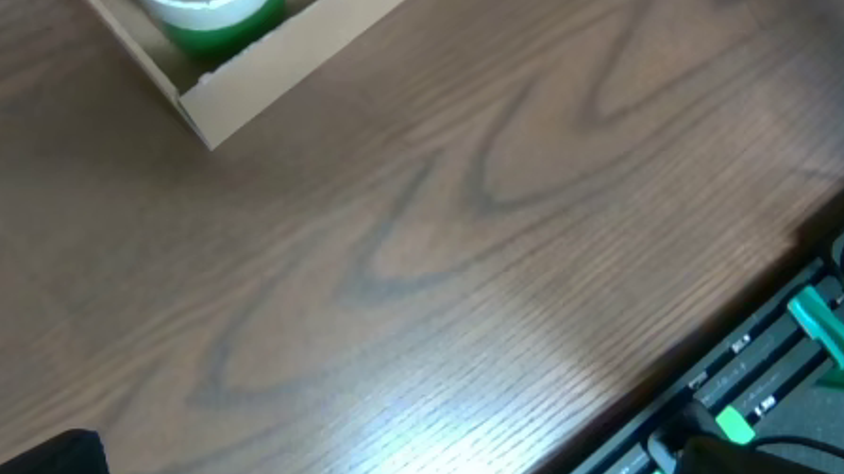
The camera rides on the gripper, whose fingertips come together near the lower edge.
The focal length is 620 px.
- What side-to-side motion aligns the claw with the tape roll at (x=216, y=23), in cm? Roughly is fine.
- 9 centimeters to the left
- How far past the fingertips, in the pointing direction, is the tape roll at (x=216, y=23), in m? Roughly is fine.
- 0.29 meters
